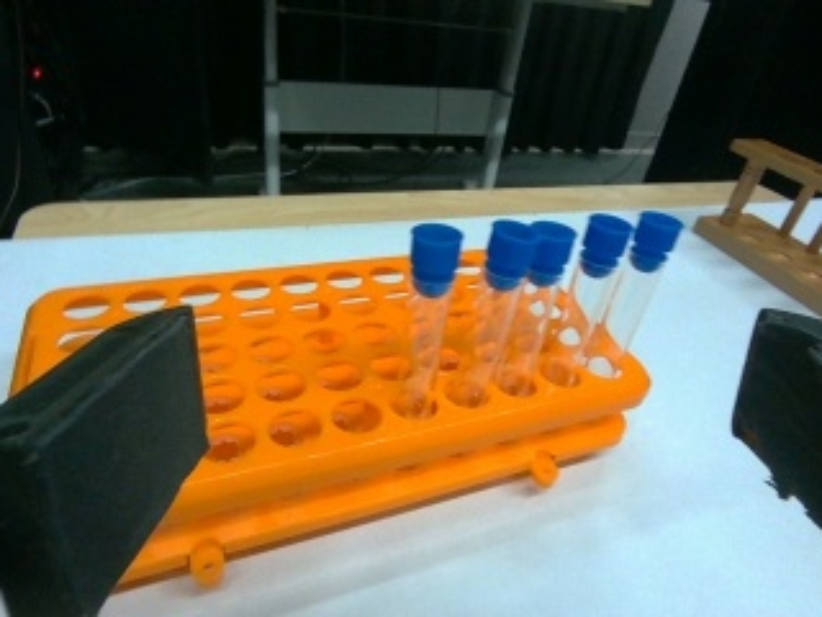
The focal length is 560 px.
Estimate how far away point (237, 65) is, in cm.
194.9
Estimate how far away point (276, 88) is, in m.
1.574
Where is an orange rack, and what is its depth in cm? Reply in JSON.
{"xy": [319, 461], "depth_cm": 18.6}
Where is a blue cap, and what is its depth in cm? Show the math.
Location: (437, 237)
Endpoints: (436, 224), (436, 296)
Size in the image = 296 - 224 = 72 px
True size ≈ 2.3 cm
Distance from the camera = focal length * true size / size in the image = 560 * 2.3 / 72 = 17.9 cm
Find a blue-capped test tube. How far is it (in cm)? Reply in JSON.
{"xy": [512, 242], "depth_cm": 17.3}
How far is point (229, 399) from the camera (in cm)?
20.5
